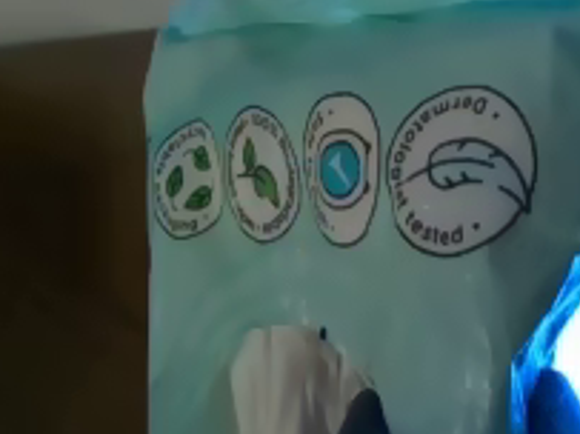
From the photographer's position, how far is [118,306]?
1.368ft

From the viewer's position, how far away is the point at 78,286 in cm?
45.5

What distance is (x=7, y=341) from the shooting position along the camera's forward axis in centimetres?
50.0

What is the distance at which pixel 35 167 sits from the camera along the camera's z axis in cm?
55.8

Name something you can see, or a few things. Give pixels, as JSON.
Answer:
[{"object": "pale green plastic pack", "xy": [418, 12]}]

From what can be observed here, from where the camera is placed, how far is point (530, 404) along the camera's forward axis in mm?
79

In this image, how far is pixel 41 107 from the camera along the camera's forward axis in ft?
1.926
